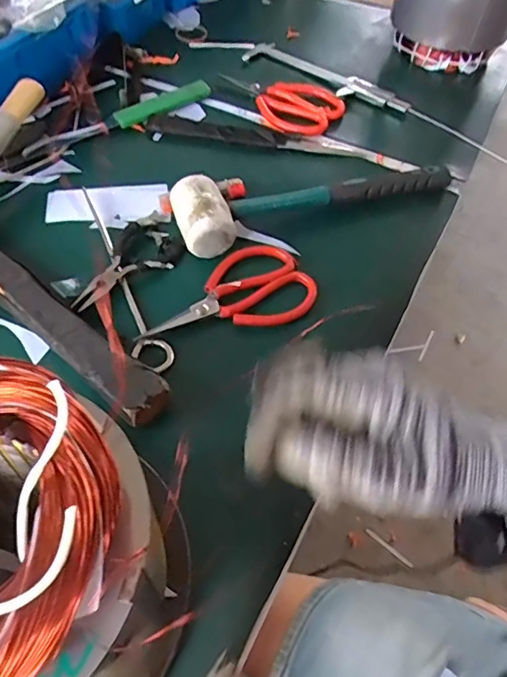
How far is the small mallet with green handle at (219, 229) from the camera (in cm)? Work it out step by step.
Edge pixels: (169, 194), (449, 185)
Physical size across the view: about 27.9 cm
Size in the image = sqrt((449 - 169)^2 + (194 - 185)^2) = 280 px
Focal length: about 530 px
Depth = focal length * physical size / size in the image = 530 * 27.9 / 280 = 52.8 cm
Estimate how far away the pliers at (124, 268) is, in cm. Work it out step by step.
Edge pixels: (143, 225), (79, 313)
Physical size across the view: about 10.0 cm
Size in the image = sqrt((143 - 79)^2 + (313 - 225)^2) = 109 px
Depth = focal length * physical size / size in the image = 530 * 10.0 / 109 = 48.6 cm
